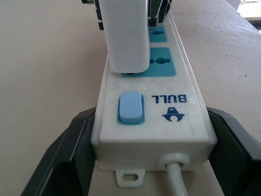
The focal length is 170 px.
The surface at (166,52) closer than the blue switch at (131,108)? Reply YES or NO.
NO
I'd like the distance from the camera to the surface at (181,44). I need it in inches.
Looks like 5 in.
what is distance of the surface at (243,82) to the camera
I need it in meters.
I'd estimate 0.15 m.
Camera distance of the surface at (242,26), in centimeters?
It's 21 cm away.
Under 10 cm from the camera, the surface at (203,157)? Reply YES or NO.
YES
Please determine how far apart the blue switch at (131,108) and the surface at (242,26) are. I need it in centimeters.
approx 21 cm
